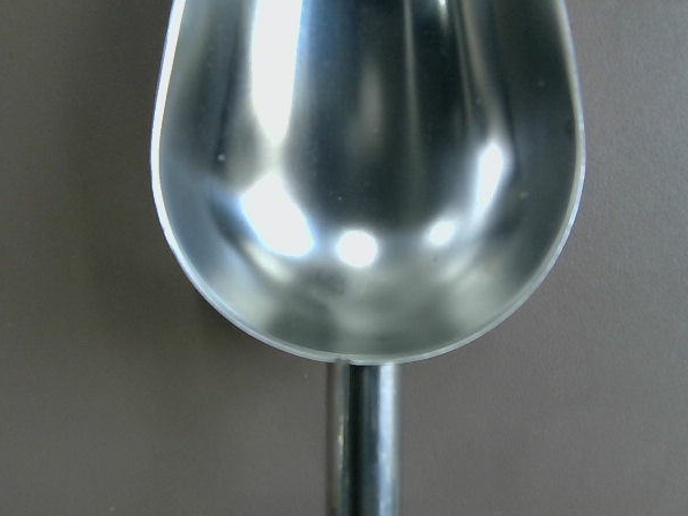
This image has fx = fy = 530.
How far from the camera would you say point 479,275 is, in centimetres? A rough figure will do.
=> 14 centimetres.
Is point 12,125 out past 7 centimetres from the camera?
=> Yes.
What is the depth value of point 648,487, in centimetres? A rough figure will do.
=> 18 centimetres.
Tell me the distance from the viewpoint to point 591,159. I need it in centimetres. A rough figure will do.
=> 16 centimetres.
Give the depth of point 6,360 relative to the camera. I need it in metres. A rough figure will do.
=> 0.18 metres.
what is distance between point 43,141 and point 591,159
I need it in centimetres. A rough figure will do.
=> 17 centimetres.
